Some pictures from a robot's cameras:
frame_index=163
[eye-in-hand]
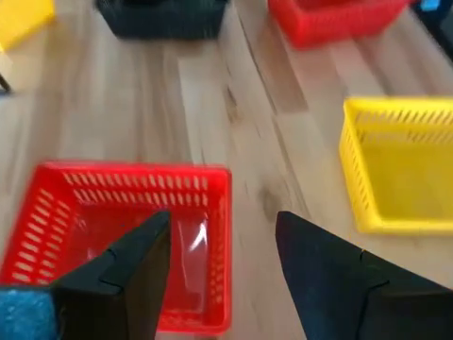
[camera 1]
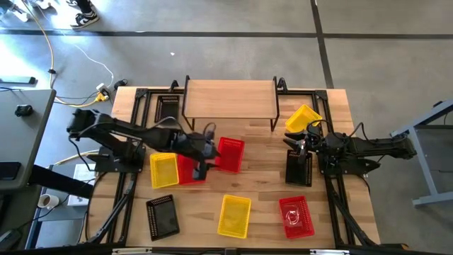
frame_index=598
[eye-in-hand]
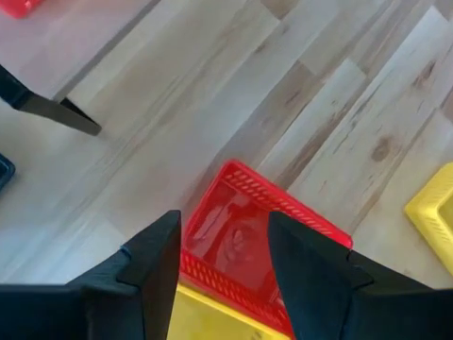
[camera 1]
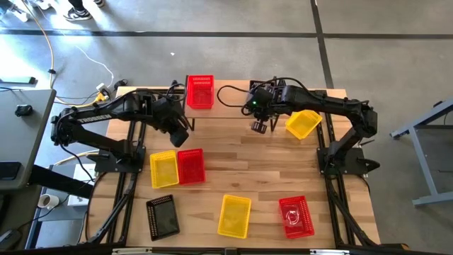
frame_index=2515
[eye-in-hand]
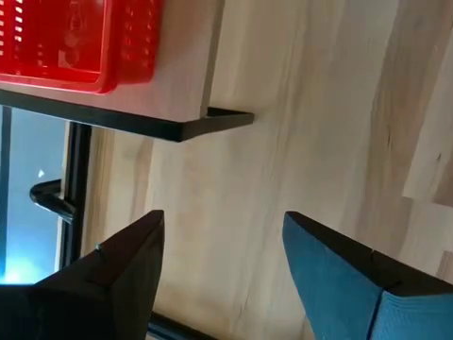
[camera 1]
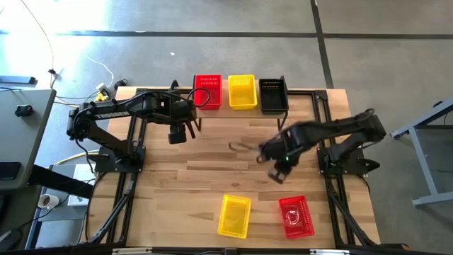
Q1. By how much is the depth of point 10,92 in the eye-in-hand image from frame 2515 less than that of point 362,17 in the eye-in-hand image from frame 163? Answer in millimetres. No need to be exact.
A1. 155 millimeters

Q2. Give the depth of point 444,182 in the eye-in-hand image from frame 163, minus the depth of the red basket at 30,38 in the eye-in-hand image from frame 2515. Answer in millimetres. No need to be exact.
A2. 76 millimeters

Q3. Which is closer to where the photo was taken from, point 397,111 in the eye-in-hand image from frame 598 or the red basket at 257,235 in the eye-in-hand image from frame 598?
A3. the red basket at 257,235 in the eye-in-hand image from frame 598

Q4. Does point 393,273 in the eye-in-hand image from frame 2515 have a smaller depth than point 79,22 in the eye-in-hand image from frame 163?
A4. yes

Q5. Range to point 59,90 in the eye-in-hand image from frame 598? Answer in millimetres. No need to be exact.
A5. 159 millimeters

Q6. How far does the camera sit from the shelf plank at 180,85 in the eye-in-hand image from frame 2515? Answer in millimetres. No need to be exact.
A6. 191 millimeters

